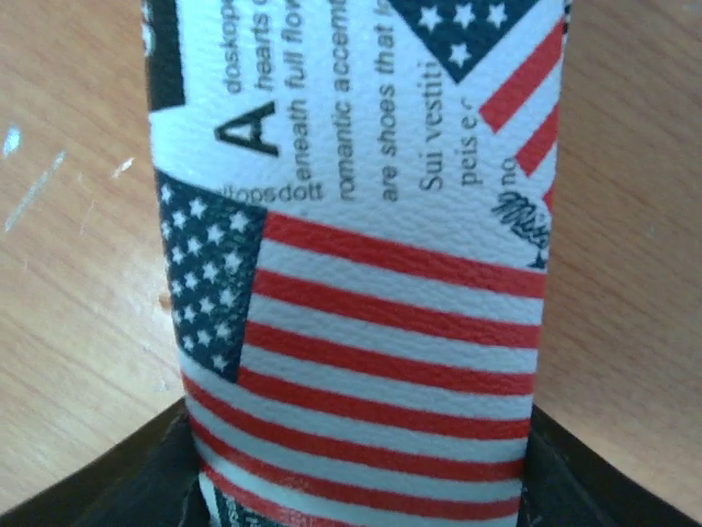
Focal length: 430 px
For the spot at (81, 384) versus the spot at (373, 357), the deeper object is the spot at (81, 384).
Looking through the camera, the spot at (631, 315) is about 9.2 centimetres away.
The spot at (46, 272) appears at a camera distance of 11.5 centimetres.
